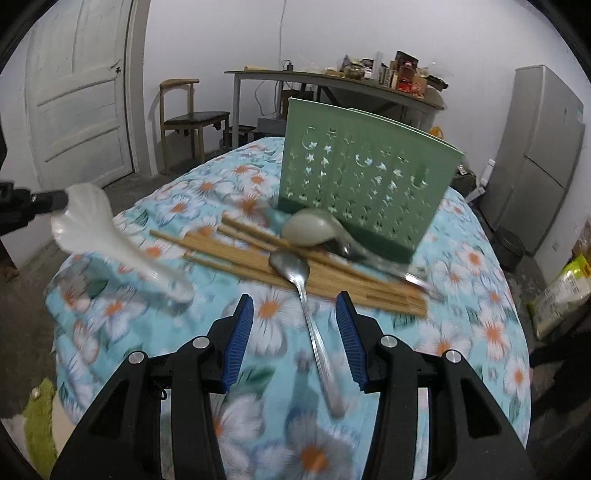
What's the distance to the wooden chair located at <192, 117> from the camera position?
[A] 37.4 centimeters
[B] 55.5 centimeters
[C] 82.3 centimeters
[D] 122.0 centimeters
[D]
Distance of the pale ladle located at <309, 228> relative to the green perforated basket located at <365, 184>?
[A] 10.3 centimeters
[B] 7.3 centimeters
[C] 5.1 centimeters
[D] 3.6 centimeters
[B]
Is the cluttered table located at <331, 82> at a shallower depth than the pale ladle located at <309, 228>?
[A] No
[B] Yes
[A]
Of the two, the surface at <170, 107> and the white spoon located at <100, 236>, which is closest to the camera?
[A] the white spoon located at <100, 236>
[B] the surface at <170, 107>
[A]
